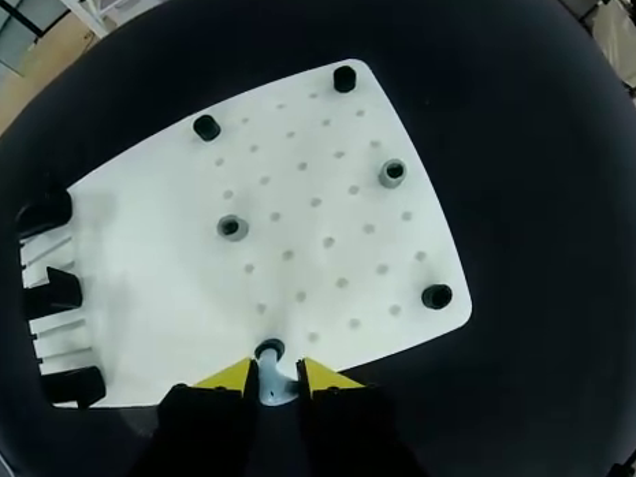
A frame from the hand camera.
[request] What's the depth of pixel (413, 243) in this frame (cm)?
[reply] Maybe 13.2 centimetres.
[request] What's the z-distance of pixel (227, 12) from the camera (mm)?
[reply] Pixel (227, 12) sits about 172 millimetres away.
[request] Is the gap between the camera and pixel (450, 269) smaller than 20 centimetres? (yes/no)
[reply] yes
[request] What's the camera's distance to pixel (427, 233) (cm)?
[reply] The depth is 13.3 centimetres.
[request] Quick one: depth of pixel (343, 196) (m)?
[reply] I'd estimate 0.137 metres.
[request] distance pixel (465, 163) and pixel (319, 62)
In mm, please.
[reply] Approximately 106 millimetres.
